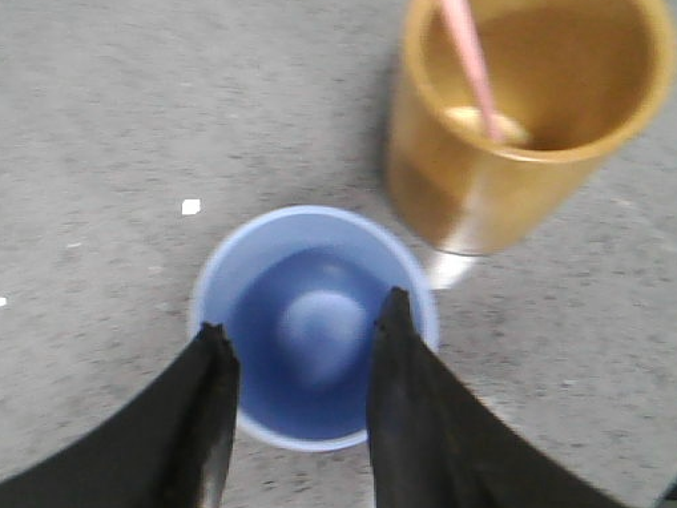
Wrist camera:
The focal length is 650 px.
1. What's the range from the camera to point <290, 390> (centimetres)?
28.5 centimetres.
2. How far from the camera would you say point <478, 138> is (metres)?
0.193 metres.
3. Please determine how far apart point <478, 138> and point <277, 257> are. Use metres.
0.095 metres.
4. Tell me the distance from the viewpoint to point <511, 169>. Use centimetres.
20.0 centimetres.
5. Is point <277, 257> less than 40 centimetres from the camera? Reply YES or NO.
YES.
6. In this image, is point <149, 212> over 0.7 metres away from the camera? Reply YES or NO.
NO.
